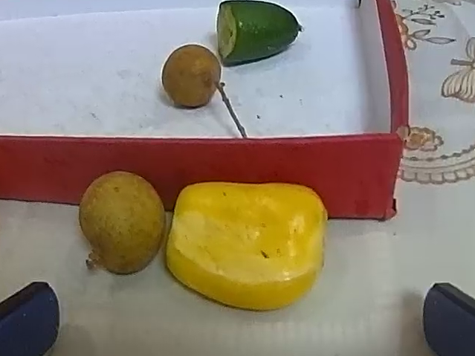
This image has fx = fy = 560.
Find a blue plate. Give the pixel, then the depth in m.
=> I don't see a blue plate.
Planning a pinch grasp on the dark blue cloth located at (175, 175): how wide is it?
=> This image doesn't seem to have a dark blue cloth in it.
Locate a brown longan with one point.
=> (189, 76)
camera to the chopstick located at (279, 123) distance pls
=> I can't spot any chopstick.
